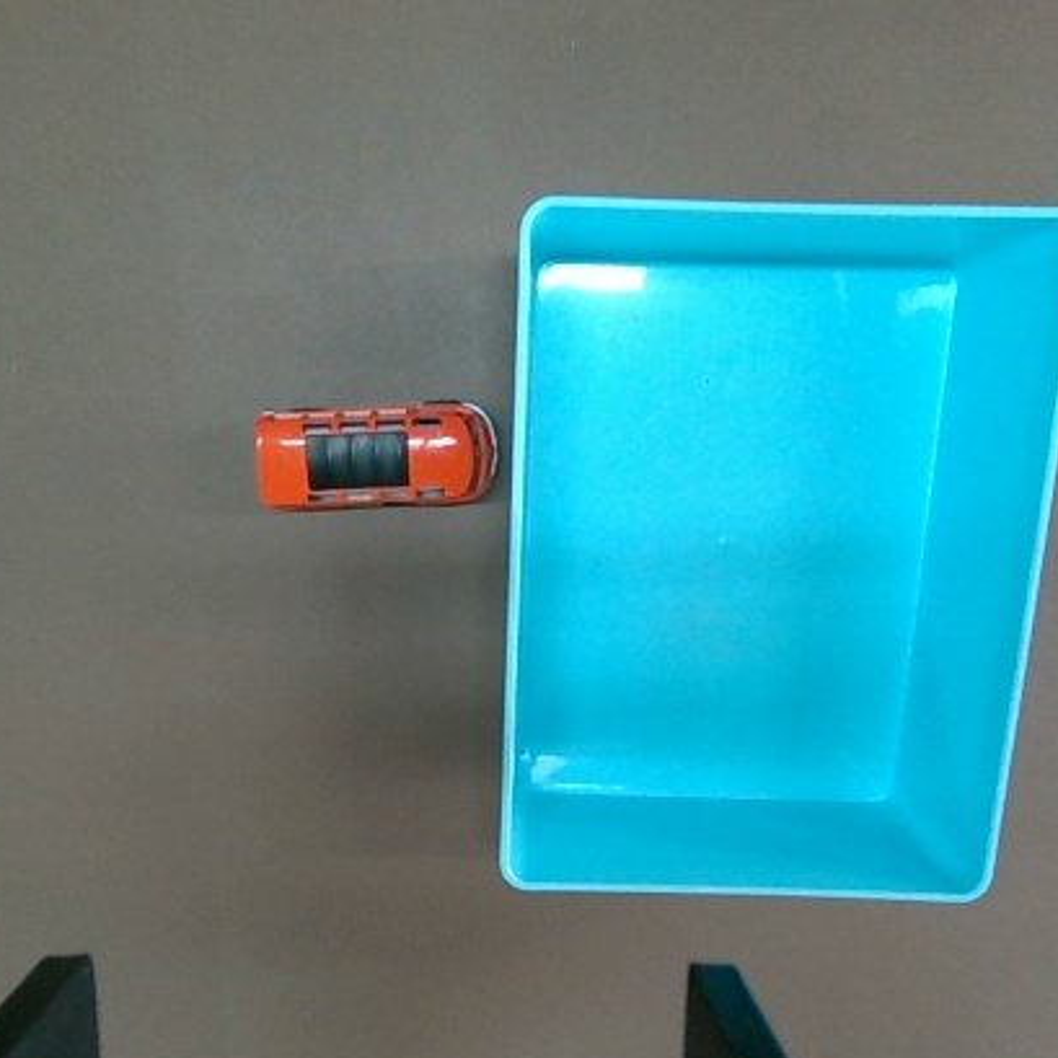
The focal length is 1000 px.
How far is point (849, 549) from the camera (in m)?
0.545
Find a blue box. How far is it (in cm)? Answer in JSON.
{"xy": [790, 412], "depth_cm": 52.9}
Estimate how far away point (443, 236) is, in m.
0.517
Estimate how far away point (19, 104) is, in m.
0.508
